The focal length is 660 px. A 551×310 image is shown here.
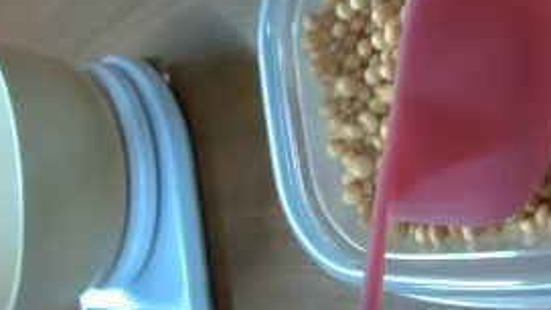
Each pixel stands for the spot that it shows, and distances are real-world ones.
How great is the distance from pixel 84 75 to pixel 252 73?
0.105m

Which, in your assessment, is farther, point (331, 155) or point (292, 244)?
point (292, 244)

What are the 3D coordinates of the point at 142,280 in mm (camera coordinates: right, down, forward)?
(-77, 74, 406)

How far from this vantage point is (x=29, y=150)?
32.8 centimetres

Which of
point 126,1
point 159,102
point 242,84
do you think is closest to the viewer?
point 242,84

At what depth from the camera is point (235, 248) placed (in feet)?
1.210

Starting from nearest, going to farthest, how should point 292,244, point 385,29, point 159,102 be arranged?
point 385,29, point 292,244, point 159,102

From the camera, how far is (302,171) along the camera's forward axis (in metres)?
0.209

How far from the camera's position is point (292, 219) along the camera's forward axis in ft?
0.682

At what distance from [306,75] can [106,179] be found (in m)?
0.183

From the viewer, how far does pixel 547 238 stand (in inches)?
6.28

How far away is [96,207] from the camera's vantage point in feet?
1.171

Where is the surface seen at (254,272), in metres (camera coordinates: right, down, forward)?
(-0.010, 0.062, 0.356)

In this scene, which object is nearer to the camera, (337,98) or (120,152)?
(337,98)

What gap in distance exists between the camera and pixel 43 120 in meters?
0.339

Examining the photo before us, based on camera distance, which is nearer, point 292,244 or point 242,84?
point 292,244

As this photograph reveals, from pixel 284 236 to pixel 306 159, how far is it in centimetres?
12.9

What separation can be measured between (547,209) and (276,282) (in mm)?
195

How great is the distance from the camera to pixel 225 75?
1.207 ft

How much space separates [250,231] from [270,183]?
0.109ft

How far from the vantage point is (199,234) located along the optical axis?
1.249 ft

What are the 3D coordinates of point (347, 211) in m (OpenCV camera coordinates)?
(0.022, 0.017, 0.200)
